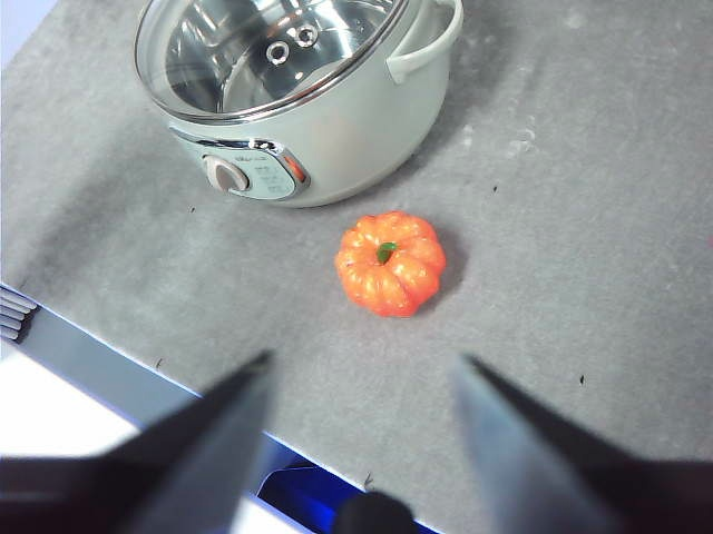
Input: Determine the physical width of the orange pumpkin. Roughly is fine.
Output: 8 centimeters
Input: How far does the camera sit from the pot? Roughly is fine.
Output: 34 centimeters
